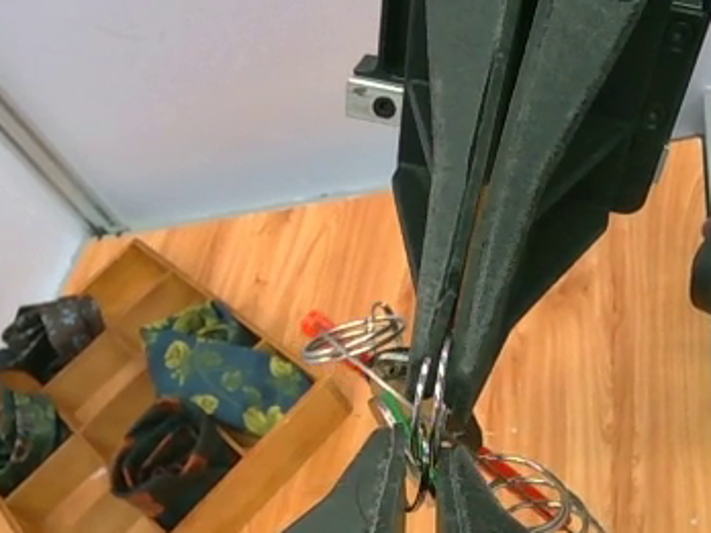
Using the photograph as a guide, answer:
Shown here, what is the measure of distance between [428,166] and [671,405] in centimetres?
42.6

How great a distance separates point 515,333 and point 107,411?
1.204ft

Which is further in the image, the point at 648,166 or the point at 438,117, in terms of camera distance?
the point at 648,166

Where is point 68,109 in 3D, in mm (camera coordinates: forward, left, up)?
(921, 312, 169)

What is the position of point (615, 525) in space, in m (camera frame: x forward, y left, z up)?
(0.500, -0.172, -0.171)

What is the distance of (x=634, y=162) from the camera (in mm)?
185

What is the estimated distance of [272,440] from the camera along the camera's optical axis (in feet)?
2.01

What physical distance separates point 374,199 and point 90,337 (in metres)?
0.31

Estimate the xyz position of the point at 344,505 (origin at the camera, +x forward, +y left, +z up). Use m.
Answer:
(0.104, 0.002, -0.032)

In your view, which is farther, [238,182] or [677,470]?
[238,182]

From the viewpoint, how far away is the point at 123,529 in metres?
0.66

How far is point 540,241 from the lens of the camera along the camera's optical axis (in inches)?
6.77

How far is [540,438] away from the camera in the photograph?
569mm

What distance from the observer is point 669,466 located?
51.3 cm

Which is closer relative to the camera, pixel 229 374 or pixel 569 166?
pixel 569 166

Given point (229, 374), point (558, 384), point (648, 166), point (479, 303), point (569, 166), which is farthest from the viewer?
point (229, 374)

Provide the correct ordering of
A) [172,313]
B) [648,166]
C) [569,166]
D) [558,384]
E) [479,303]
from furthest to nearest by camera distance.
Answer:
[172,313] → [558,384] → [648,166] → [569,166] → [479,303]

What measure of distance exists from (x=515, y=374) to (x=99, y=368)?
40.8cm

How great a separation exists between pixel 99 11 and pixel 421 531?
0.58 m

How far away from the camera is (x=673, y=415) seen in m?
0.54

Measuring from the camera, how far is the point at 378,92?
20.3 cm

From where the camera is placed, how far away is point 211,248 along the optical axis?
35.03 inches

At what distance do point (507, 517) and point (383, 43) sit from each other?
134mm
